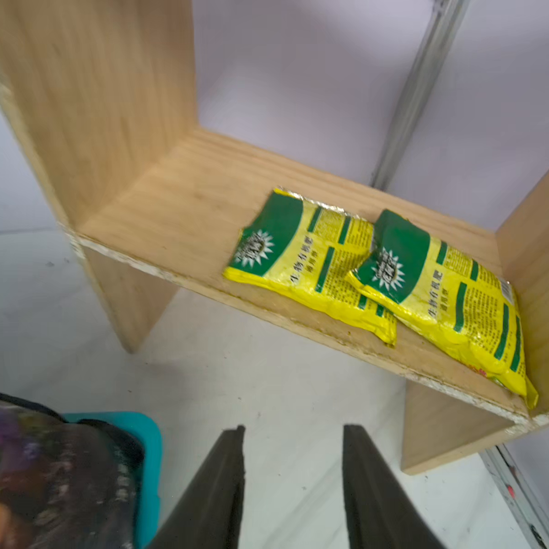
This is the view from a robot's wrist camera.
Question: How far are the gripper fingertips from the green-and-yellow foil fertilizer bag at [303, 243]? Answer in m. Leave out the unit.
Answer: 0.171

